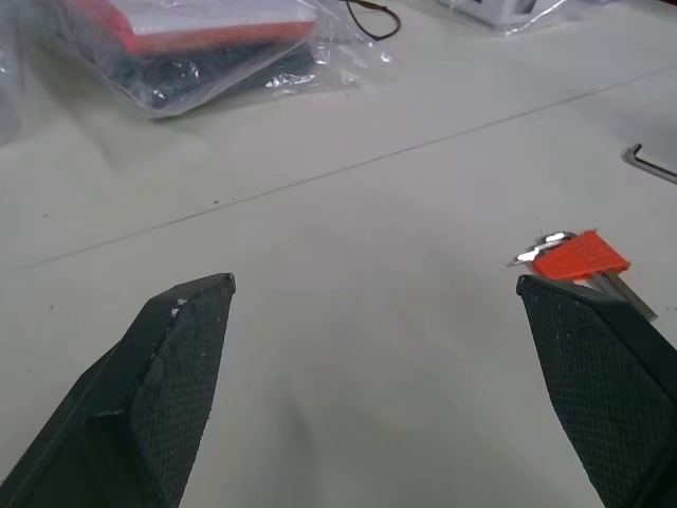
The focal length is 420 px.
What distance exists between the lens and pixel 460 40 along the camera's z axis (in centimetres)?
46.7

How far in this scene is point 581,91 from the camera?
0.39 metres

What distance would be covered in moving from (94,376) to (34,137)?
303 mm

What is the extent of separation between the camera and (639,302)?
214 mm

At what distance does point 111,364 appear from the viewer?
6.2cm

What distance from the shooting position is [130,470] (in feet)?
0.19

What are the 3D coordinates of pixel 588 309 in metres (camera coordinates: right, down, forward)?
(0.045, 0.010, 0.075)

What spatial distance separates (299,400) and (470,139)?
25.2cm

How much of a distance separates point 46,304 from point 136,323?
155 millimetres

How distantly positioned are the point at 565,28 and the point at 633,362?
1.981 feet

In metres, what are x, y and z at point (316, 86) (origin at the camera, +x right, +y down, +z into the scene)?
(-0.019, -0.146, 0.356)

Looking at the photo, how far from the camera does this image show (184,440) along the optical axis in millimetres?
71

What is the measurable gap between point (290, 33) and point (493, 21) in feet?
0.95

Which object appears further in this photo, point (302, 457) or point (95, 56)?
point (95, 56)

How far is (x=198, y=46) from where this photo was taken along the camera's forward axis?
0.961 feet

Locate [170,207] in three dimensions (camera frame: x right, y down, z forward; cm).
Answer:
(-9.9, -2.8, 24.3)

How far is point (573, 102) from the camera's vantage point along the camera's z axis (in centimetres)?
37.6

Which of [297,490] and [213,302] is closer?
[213,302]

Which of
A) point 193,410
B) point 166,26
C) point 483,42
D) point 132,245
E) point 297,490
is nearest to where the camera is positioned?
point 193,410

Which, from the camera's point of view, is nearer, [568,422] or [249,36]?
[568,422]

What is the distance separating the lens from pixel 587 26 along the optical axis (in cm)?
53.4

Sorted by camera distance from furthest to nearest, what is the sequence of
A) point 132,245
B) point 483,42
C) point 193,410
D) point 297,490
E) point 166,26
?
point 483,42, point 166,26, point 132,245, point 297,490, point 193,410

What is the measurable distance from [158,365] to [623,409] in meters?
0.07
